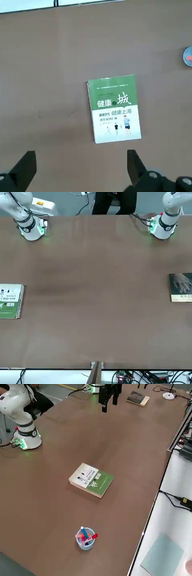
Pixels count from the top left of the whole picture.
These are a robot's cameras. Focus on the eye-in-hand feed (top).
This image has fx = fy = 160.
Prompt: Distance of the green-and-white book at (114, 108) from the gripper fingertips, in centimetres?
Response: 43.3 cm.

